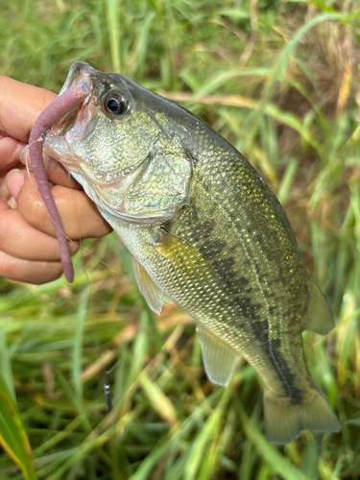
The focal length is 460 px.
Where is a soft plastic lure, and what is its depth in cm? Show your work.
Position in the image: (38, 162)
Edge pixels: (60, 95), (67, 279)
Span in pixels = sqrt((67 - 60)**2 + (279 - 95)**2) = 184 px
Real span ~ 7.5 cm
Depth = focal length * real span / span in pixels = 460 * 7.5 / 184 = 18.8 cm
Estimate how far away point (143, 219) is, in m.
0.213
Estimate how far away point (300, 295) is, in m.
0.227
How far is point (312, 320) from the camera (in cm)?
24.0
